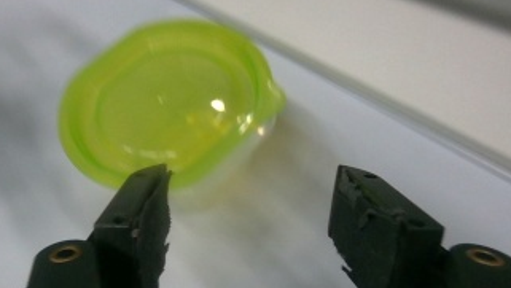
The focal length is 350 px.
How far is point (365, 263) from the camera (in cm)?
8.0
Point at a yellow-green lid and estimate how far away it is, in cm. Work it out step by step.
Location: (166, 97)
Edge pixels: (81, 169), (251, 42)
Size in pixels = √((251 - 81)² + (169 - 42)²) = 212 px
Real size ≈ 10.1 cm
Distance = focal length × real size / size in pixels = 350 × 10.1 / 212 = 16.7 cm
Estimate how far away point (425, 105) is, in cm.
19.3
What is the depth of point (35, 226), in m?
0.222
